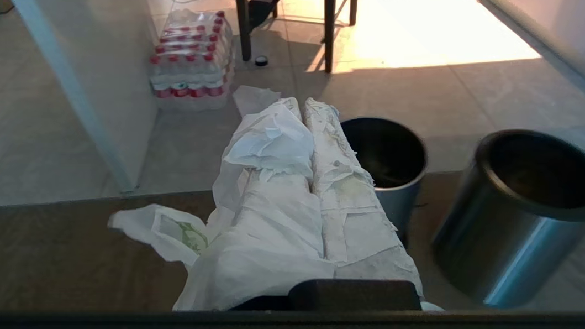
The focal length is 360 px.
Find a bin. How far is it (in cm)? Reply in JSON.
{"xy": [522, 228], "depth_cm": 59.1}
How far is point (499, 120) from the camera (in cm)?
114.8
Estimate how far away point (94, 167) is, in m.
1.12
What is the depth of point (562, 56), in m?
1.36
